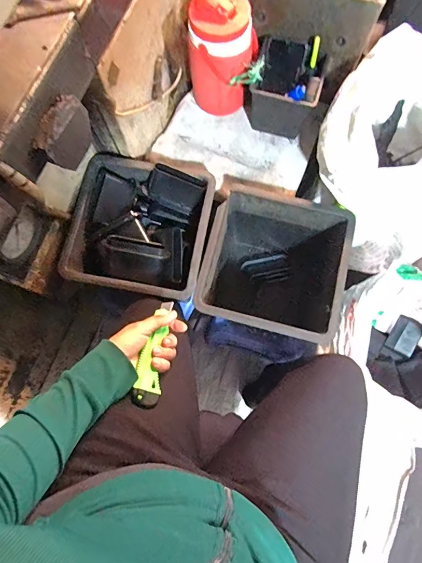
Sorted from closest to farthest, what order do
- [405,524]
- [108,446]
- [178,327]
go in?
1. [108,446]
2. [178,327]
3. [405,524]

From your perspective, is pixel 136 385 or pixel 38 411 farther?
pixel 136 385

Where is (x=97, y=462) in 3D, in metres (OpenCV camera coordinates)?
(-0.148, 0.236, 0.462)

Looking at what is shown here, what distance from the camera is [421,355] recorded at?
0.99 meters

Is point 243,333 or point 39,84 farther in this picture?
point 243,333

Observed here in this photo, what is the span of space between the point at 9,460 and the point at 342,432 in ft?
1.58

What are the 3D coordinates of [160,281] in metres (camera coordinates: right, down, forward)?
(-0.096, 0.001, 0.682)

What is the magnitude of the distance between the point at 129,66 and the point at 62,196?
0.26 m

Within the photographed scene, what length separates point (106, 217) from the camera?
2.347 feet

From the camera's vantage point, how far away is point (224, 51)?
63.8 centimetres

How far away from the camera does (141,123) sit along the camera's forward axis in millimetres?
711

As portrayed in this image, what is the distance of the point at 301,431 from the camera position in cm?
58.6

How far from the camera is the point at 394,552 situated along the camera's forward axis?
3.206 ft

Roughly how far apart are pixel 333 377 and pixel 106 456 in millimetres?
402

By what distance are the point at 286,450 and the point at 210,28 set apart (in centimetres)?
73.0

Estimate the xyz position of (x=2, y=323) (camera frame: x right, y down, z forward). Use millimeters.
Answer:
(-461, 93, 784)

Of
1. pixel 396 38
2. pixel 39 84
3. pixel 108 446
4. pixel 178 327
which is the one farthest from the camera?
pixel 396 38

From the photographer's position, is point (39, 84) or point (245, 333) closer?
point (39, 84)

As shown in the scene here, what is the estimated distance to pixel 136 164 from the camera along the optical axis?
74.5cm

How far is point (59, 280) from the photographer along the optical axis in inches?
32.44

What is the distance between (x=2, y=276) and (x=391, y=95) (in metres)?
0.91

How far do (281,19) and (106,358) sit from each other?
69.4 centimetres

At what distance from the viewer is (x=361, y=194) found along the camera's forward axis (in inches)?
27.97
